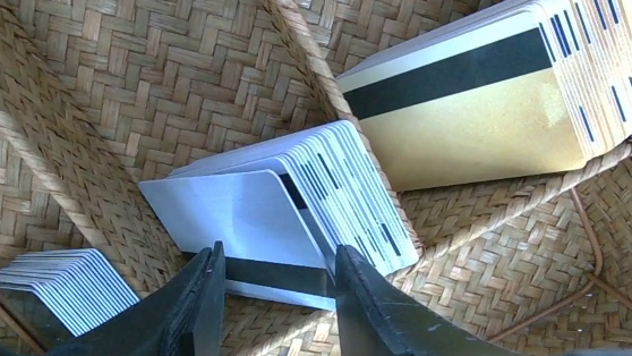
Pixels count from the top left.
How far must you still advance to be level with the brown woven divided tray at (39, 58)? [centimeters] Reply in plain English.
Answer:
The gripper's remaining advance to be level with the brown woven divided tray is 7.8 centimeters.
Should the jaws be shifted right to match up with the brown woven divided tray? (Y/N)
Answer:
N
